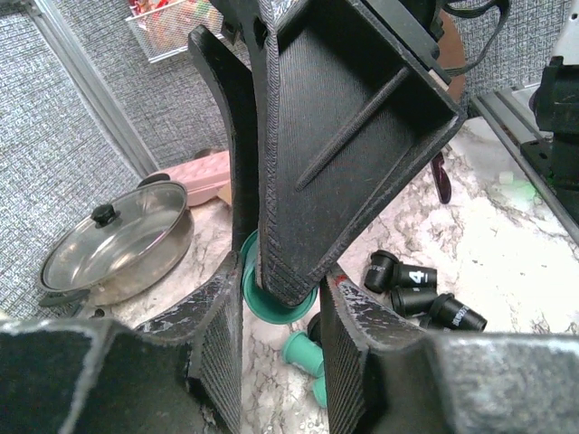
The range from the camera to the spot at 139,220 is 69.4 cm.
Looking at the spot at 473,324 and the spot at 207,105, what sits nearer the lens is the spot at 473,324.
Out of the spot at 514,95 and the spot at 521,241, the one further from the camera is the spot at 514,95.
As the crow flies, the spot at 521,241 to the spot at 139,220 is 63.0 cm.
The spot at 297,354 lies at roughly 35.2 cm from the camera.
